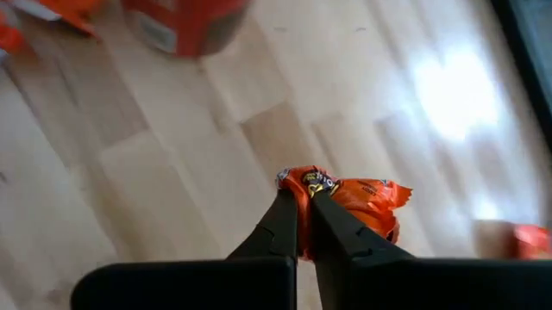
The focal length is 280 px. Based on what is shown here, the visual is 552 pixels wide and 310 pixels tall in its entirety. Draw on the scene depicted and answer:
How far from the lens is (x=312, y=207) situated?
9.0 centimetres

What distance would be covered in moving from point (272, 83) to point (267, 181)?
63 millimetres

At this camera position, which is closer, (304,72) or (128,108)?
(128,108)

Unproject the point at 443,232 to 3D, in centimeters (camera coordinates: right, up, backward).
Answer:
(13.3, -6.3, -22.9)

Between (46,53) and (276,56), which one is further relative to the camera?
(276,56)

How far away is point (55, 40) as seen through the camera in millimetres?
139

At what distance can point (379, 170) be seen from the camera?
0.208m

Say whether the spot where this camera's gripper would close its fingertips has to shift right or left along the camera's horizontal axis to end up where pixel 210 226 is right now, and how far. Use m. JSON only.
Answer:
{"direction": "left", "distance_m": 0.052}

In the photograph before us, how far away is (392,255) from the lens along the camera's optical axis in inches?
2.36

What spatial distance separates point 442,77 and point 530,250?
17.2cm

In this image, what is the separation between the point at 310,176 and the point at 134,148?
0.323 feet

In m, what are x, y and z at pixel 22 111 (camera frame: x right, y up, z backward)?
(-0.124, 0.021, -0.132)

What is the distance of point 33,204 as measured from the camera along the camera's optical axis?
0.131 metres

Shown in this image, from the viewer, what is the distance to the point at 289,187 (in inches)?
4.15

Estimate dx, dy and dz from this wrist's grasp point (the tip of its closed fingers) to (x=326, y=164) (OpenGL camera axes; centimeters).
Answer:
(2.0, 1.2, -8.3)

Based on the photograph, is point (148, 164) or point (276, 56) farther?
point (276, 56)

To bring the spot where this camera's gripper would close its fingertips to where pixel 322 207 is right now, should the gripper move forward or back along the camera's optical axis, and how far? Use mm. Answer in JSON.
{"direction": "back", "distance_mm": 22}

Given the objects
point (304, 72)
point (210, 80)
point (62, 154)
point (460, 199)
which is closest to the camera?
point (62, 154)

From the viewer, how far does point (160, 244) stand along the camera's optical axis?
150 millimetres

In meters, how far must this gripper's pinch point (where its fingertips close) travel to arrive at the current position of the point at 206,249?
0.081

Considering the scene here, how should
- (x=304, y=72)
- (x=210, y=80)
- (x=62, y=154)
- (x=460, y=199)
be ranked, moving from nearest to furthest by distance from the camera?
(x=62, y=154), (x=210, y=80), (x=304, y=72), (x=460, y=199)

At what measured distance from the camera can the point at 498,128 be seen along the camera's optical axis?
263 millimetres

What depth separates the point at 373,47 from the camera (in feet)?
0.702

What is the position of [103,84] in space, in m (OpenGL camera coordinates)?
(-0.094, 0.037, -0.145)

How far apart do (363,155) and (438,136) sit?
79 mm

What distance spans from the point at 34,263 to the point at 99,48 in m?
0.110

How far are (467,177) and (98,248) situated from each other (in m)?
0.275
